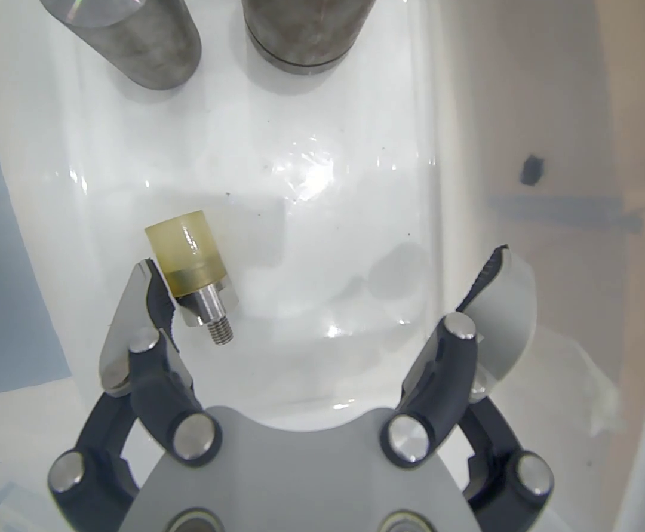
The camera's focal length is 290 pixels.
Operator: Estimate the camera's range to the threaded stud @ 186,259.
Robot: about 11.1 centimeters
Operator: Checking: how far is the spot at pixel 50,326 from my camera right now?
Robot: about 13.3 centimeters
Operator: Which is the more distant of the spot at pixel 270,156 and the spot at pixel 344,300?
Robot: the spot at pixel 344,300
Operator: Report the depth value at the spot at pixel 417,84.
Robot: about 12.9 centimeters
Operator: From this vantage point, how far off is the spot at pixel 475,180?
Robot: about 13.2 centimeters
